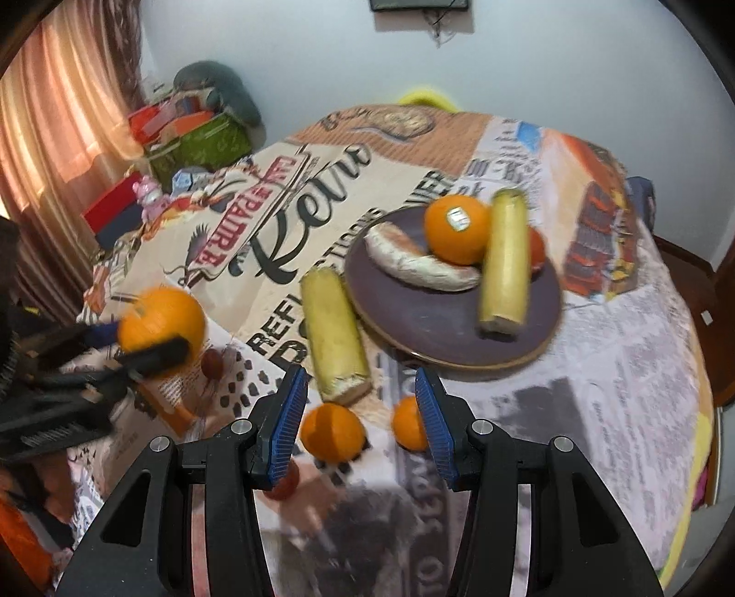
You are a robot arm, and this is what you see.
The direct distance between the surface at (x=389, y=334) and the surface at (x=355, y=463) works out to 3 inches.
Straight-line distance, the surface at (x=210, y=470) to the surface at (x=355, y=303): 6 inches.
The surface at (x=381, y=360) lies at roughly 8 inches from the camera.
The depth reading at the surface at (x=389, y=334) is 7 inches.
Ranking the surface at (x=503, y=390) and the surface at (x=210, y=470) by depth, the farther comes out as the surface at (x=503, y=390).
